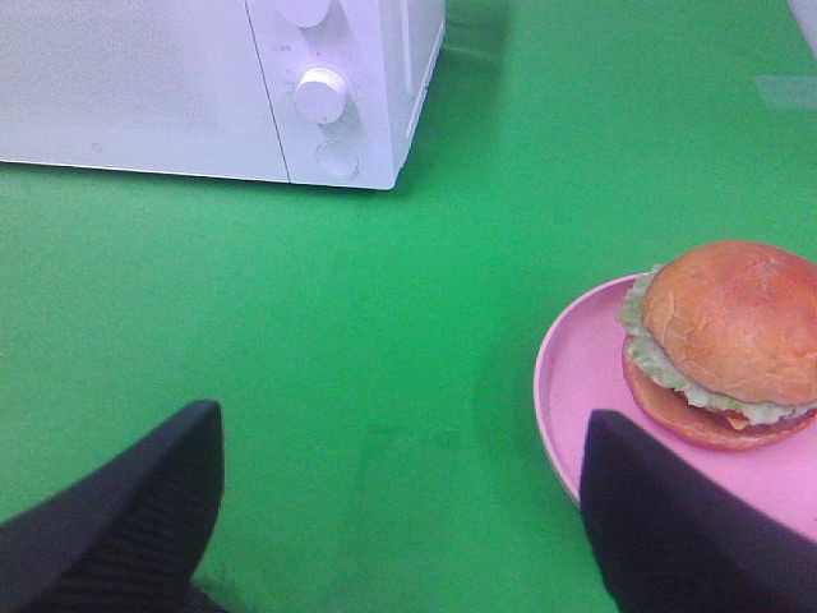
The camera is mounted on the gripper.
How far is the fingertip position from the burger near [724, 346]? Answer in meters. Answer: ~0.242 m
Can you tell me the distance from the gripper's fingers to the pink plate near [581, 385]? Answer in meters. Answer: ~0.292 m
